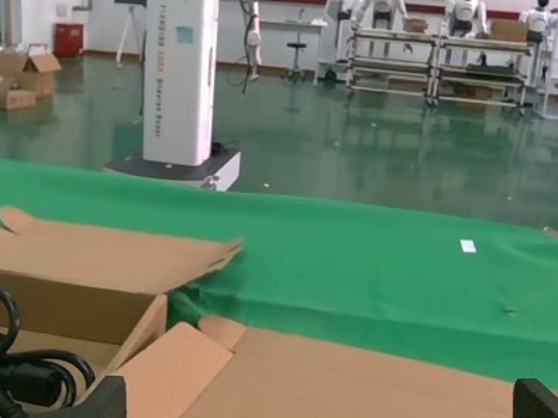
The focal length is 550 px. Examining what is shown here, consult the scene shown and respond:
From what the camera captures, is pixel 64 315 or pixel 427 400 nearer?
pixel 427 400

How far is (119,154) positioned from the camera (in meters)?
3.607

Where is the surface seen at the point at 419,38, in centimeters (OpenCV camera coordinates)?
(155.4, -189.1, 598.4)

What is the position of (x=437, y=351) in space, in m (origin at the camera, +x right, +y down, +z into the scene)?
(0.137, 0.123, 0.490)

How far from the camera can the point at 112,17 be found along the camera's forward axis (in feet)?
22.490

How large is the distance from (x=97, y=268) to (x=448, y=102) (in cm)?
599.9

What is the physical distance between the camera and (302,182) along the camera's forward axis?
3.359 m

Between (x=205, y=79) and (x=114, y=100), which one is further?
(x=114, y=100)

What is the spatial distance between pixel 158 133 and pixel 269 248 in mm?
2015

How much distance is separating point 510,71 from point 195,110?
182.38 inches

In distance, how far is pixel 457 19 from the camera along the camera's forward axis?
610.8 centimetres

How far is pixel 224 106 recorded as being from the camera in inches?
201.36

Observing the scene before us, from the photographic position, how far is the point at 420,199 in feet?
10.685

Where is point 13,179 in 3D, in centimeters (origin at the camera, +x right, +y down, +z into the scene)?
(-39.8, -4.5, 82.2)

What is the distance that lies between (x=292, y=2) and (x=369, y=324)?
659.3 centimetres

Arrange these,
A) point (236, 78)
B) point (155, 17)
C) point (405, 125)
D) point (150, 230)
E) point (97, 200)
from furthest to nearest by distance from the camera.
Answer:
1. point (236, 78)
2. point (405, 125)
3. point (155, 17)
4. point (97, 200)
5. point (150, 230)

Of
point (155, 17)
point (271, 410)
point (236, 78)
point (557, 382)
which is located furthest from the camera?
point (236, 78)

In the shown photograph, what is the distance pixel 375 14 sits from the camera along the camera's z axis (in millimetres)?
6185

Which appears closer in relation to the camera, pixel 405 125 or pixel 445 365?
pixel 445 365

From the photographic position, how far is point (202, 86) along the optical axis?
2.469 meters

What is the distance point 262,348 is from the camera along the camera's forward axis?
469mm

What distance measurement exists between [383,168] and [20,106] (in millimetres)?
3152

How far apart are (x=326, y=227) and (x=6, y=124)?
401.7 cm
